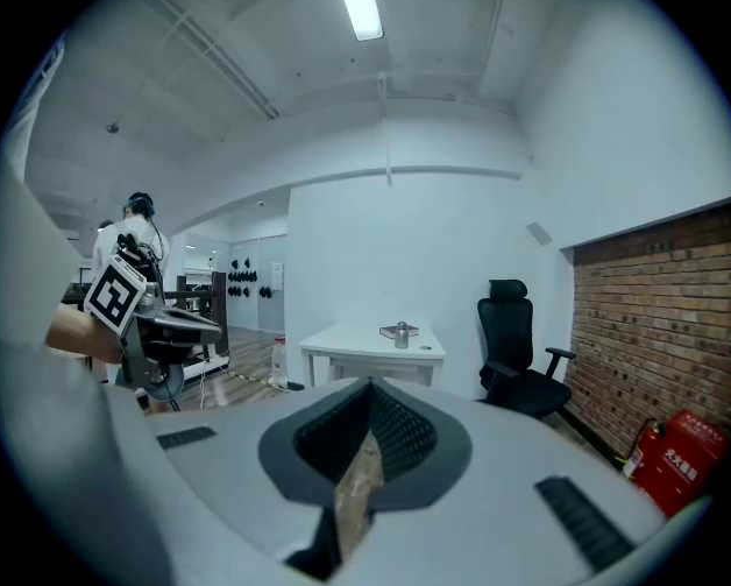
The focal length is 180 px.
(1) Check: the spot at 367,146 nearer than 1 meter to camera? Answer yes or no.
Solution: no
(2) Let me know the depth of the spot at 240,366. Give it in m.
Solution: In camera coordinates, the spot at 240,366 has a depth of 2.21 meters.
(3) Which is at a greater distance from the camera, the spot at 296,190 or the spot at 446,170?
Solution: Of the spot at 296,190 and the spot at 446,170, the one with the larger depth is the spot at 296,190.
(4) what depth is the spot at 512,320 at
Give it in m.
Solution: In this image, the depth of the spot at 512,320 is roughly 1.13 meters.
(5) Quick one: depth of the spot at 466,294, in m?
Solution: The range from the camera to the spot at 466,294 is 1.33 meters.
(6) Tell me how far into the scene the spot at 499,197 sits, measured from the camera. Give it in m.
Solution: The distance from the camera to the spot at 499,197 is 1.23 meters.
